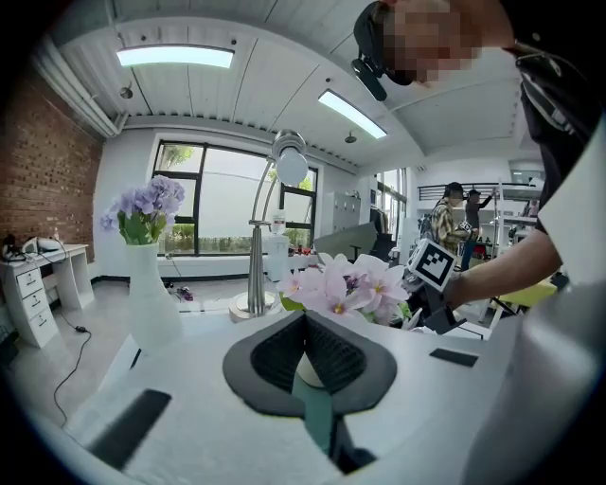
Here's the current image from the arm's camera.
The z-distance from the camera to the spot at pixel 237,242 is 2.77 m.
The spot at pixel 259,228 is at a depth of 0.35 m.
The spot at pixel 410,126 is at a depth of 1.66 m.
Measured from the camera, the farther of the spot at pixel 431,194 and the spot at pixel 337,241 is the spot at pixel 431,194.
